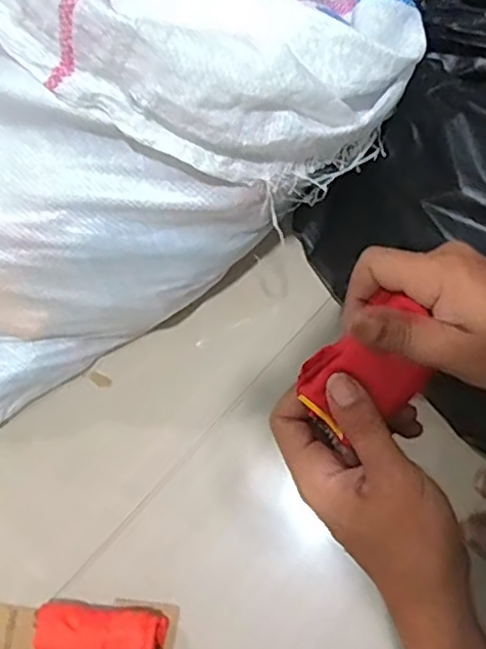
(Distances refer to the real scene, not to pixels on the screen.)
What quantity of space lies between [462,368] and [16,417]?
0.400 metres

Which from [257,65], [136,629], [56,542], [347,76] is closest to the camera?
[257,65]

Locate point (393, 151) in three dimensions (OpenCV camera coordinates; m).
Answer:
(0.118, -0.135, 0.496)

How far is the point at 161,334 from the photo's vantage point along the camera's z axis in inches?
23.64

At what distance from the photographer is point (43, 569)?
22.51 inches

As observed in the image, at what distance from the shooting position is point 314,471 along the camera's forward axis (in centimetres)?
39.1

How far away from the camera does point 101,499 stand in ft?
1.911

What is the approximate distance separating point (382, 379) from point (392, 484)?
2.29 inches

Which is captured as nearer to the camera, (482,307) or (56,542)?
(482,307)

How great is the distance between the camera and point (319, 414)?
0.386 m

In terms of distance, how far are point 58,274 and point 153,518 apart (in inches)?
8.84

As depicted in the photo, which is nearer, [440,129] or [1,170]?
[1,170]

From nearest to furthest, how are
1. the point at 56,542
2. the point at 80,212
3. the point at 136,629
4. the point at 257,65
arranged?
1. the point at 257,65
2. the point at 80,212
3. the point at 136,629
4. the point at 56,542

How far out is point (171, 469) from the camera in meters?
0.576

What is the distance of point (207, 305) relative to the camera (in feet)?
1.996

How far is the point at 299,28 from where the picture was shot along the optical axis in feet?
1.247

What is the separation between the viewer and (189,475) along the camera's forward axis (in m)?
0.571

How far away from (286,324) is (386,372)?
222mm

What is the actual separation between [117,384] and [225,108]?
0.309 meters

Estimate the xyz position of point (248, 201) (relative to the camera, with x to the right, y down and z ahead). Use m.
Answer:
(0.004, -0.083, 0.439)

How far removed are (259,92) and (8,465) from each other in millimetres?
401

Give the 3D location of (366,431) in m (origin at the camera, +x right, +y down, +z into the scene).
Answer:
(0.070, 0.059, 0.373)

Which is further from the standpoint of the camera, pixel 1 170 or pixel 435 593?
pixel 1 170
